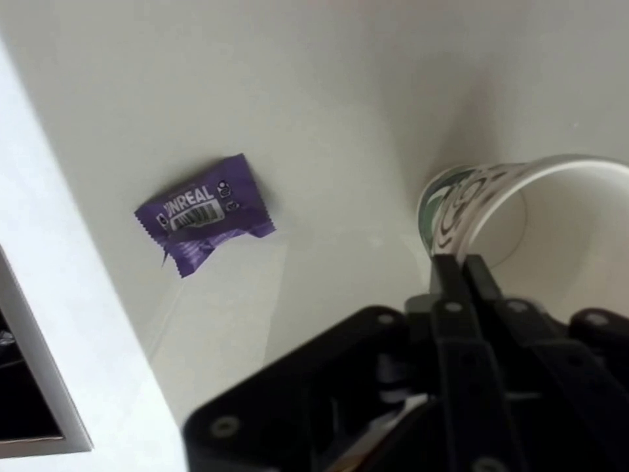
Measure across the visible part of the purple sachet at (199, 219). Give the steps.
Real size ≈ 6.8 cm
Opposite edges: (156, 242), (258, 190)
Size in pixels = sqrt((258 - 156)^2 + (242 - 190)^2) = 114 px
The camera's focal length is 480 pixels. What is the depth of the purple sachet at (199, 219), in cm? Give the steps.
Distance = focal length * real size / size in pixels = 480 * 6.8 / 114 = 28.6 cm
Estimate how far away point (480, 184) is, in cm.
19.1
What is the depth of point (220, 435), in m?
0.083
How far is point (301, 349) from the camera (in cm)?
10.8
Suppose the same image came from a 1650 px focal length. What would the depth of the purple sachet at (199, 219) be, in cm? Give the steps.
Distance = focal length * real size / size in pixels = 1650 * 6.8 / 114 = 98.4 cm
